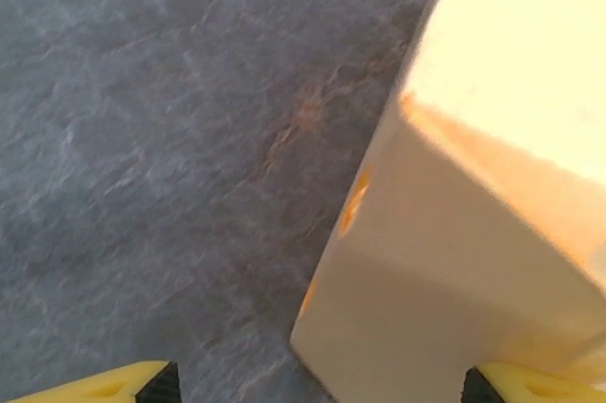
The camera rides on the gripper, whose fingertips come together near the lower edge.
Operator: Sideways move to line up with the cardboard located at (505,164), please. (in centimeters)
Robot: Right by 2.6 cm
